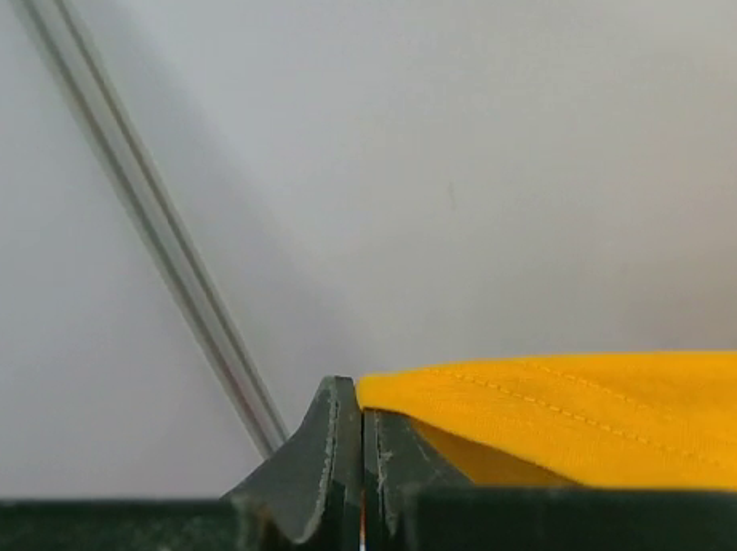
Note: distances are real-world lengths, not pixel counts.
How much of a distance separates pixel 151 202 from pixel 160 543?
55.4 cm

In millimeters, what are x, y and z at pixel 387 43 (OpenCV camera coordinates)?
(14, -163, 454)

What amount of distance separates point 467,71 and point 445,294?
0.20 meters

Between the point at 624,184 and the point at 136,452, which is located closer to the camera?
the point at 624,184

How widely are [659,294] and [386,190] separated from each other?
23.9cm

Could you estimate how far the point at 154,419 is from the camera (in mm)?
555

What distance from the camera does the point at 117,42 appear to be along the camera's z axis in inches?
19.58

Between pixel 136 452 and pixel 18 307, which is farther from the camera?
pixel 136 452

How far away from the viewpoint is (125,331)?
536 mm

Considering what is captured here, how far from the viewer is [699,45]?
0.41 meters

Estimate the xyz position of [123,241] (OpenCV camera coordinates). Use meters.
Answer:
(-0.212, -0.029, 0.548)

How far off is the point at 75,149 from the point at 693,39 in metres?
0.46

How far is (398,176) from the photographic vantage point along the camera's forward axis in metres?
0.51

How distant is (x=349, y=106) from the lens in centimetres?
48.5

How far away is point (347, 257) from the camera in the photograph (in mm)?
563

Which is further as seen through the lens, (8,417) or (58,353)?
(58,353)

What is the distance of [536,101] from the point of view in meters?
0.45
